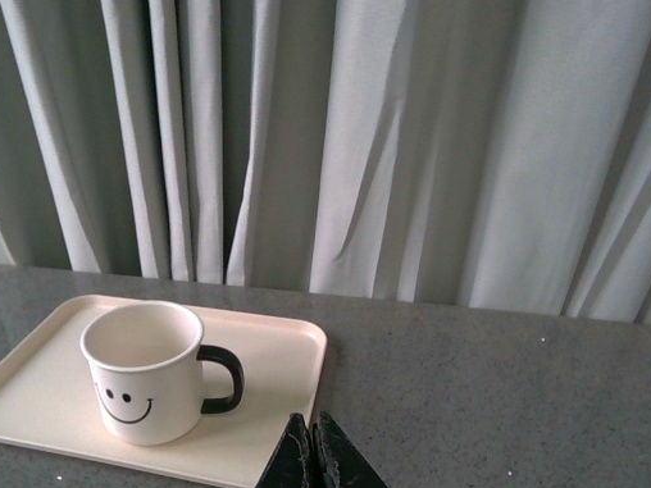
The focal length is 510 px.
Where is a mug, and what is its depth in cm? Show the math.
Position in the image: (142, 349)
Edge pixels: (144, 302), (184, 433)
Size in the image = √((184 − 144)² + (433 − 302)²) = 137 px
Physical size ≈ 11.4 cm
Depth = focal length × physical size ÷ size in the image = 510 × 11.4 ÷ 137 = 42.4 cm
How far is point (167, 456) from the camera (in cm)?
40.1
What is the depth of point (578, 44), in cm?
41.7
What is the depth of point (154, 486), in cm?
38.1
